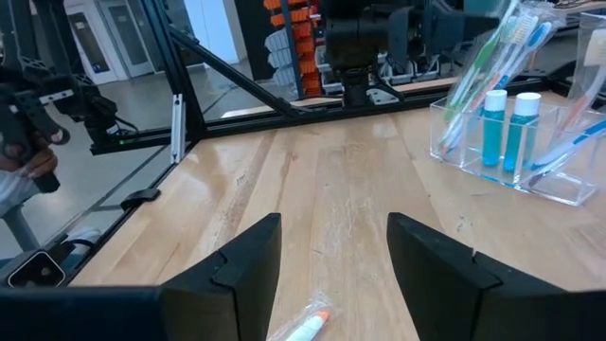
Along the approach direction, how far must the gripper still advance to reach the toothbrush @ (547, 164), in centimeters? roughly 21.3 cm
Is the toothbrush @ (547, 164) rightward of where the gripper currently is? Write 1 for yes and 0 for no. 1
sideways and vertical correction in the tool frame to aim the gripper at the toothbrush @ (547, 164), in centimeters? 24.9 cm right and 5.0 cm down
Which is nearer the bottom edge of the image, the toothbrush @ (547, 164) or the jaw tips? the jaw tips
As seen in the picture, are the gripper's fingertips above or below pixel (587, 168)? below
